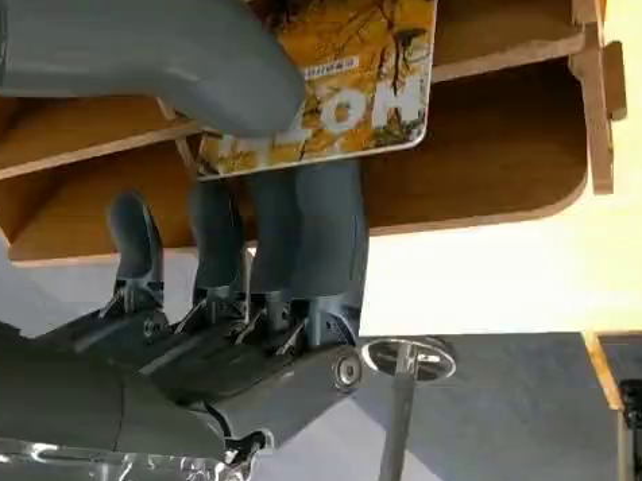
range to the yellow card at x=356, y=70: 11.8 cm
the point at x=611, y=231 depth estimate: 32.9 cm
estimated 3D distance, the point at x=111, y=179 to the yellow card at x=356, y=70: 12.4 cm
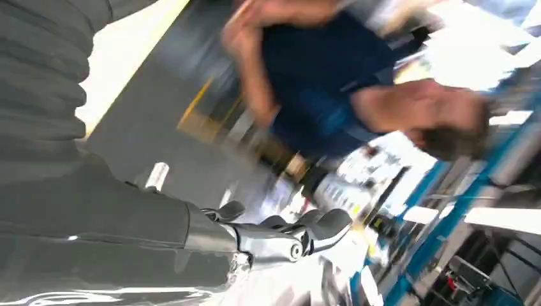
range to the point at x=282, y=190: 209.4 cm
the point at x=286, y=179 depth estimate: 209.1 cm
estimated 3D distance, the point at x=286, y=179 to the point at x=133, y=52: 164.9 cm
